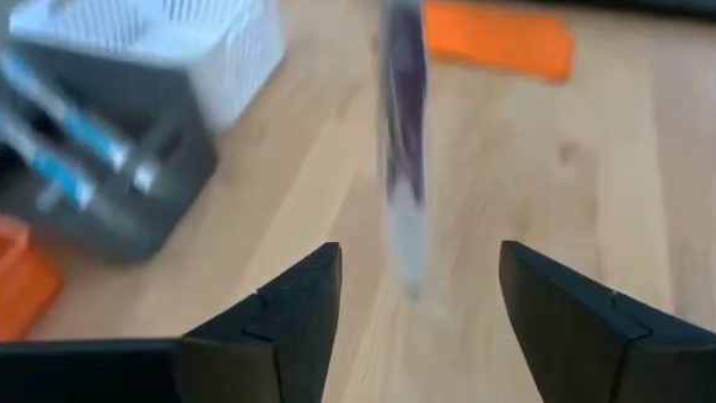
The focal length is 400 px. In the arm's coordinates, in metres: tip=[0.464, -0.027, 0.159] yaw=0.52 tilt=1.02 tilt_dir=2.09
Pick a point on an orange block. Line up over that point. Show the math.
Orange block: pixel (22, 279)
Spot straight below the gripper: (402, 384)
Gap right in the picture ≈ -0.234 m
Gap up in the picture ≈ 0.054 m
Picture right, in the arm's axes = (cos(yaw), sin(yaw)) = (cos(0.52), sin(0.52)) = (0.868, 0.497)
Picture up, in the arm's axes = (-sin(yaw), cos(yaw)) = (-0.497, 0.868)
Move = gap right × picture right + gap up × picture up = -0.234 × (0.868, 0.497) + 0.054 × (-0.497, 0.868) = (-0.230, -0.069) m
New position = tip + move = (0.464, -0.027) + (-0.230, -0.069) = (0.234, -0.096) m
Distance to move = √((-0.230)² + (-0.069)²) = 0.240 m
Lined up before moving (within 0.02 m)? 0.240 ≥ 0.02, so no
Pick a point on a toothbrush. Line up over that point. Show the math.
Toothbrush: pixel (90, 133)
Spot straight below the gripper: (402, 384)
Gap right in the picture ≈ -0.239 m
Gap up in the picture ≈ 0.172 m
Picture right, in the arm's axes = (cos(yaw), sin(yaw)) = (cos(0.52), sin(0.52)) = (0.868, 0.497)
Picture up, in the arm's axes = (-sin(yaw), cos(yaw)) = (-0.497, 0.868)
Move = gap right × picture right + gap up × picture up = -0.239 × (0.868, 0.497) + 0.172 × (-0.497, 0.868) = (-0.293, 0.031) m
New position = tip + move = (0.464, -0.027) + (-0.293, 0.031) = (0.171, 0.004) m
Distance to move = √((-0.293)² + 0.031²) = 0.295 m
Lined up before moving (within 0.02 m)? 0.295 ≥ 0.02, so no
